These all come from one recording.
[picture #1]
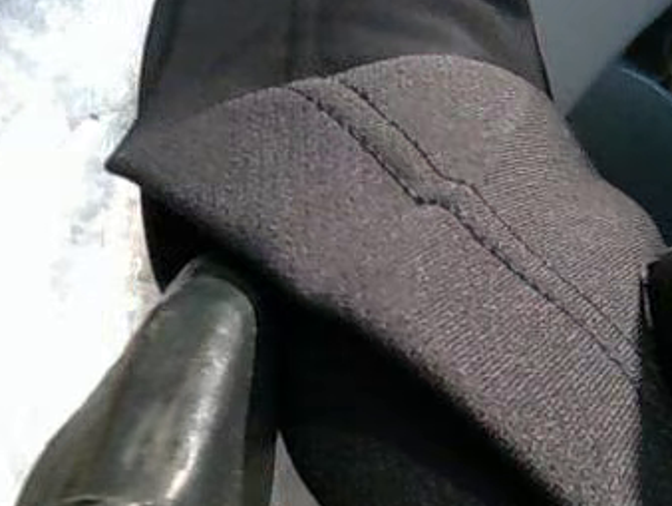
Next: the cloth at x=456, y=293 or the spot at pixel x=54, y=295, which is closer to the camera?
the cloth at x=456, y=293
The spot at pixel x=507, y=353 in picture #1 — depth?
81mm
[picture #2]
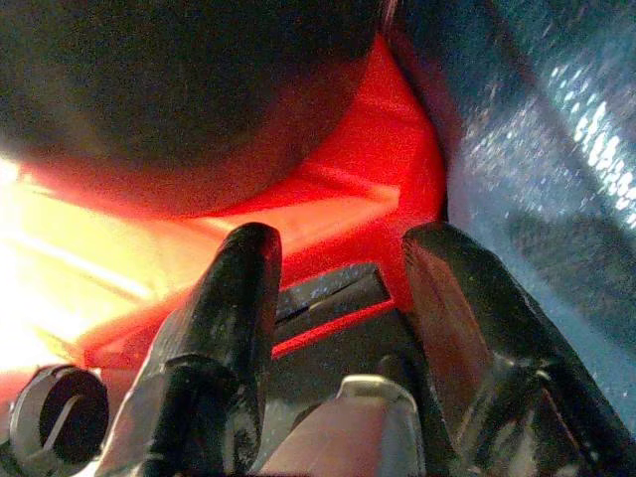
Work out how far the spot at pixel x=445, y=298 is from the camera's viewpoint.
73mm
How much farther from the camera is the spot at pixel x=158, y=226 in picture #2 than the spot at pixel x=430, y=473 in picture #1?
176mm
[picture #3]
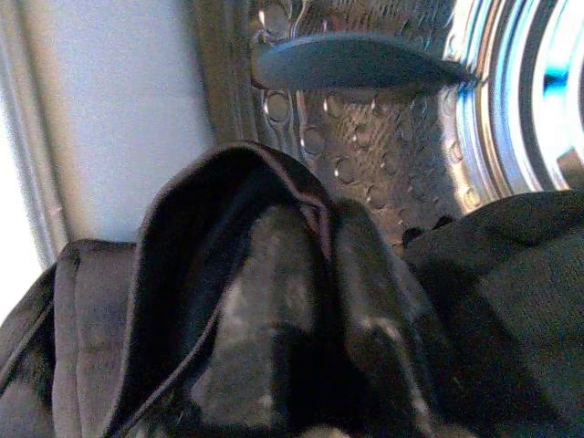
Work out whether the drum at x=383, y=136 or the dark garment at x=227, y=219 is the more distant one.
the drum
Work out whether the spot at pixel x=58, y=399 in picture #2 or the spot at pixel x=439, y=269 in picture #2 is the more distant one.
the spot at pixel x=58, y=399 in picture #2
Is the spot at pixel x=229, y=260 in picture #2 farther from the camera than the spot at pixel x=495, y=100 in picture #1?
no
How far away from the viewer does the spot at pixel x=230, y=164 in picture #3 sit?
92mm
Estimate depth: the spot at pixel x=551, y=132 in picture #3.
423mm
